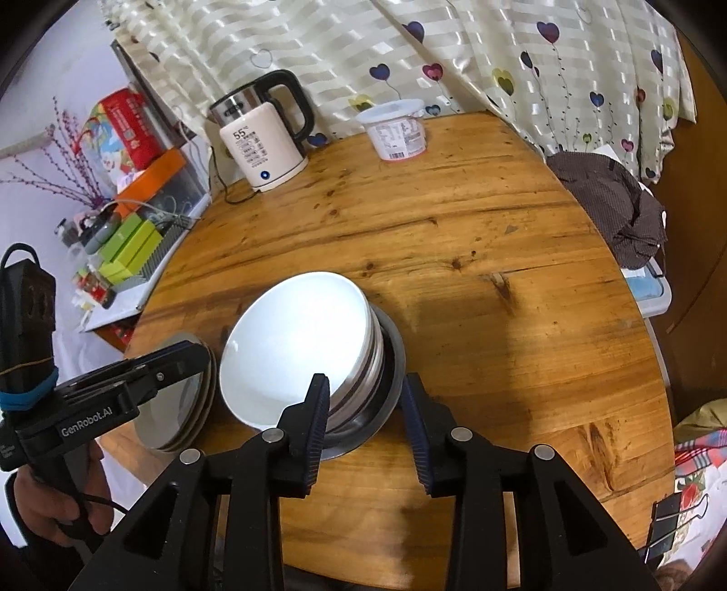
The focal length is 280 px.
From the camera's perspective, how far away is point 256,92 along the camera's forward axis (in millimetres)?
407

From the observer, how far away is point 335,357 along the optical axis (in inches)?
6.41

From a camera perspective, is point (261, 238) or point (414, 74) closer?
point (261, 238)

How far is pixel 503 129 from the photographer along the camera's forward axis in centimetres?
40.2

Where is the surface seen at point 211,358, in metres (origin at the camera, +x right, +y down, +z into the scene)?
(-0.169, 0.056, 0.276)

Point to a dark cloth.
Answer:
[614,200]

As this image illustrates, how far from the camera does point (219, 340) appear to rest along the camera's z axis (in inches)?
12.21

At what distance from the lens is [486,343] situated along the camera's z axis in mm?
200

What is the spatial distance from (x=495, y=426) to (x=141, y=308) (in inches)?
28.53

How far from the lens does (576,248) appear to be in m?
0.21

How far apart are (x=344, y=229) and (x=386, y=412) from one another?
0.839 ft

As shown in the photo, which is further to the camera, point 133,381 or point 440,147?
point 440,147

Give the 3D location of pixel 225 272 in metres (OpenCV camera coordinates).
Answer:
(-0.216, -0.056, 0.398)

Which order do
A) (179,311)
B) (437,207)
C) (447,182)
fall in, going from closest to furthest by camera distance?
(437,207) → (447,182) → (179,311)

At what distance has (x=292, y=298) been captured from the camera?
182mm

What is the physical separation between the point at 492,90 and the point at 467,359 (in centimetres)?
66.6

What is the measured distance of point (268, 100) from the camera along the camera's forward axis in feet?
1.41

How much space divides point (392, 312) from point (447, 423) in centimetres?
16.7
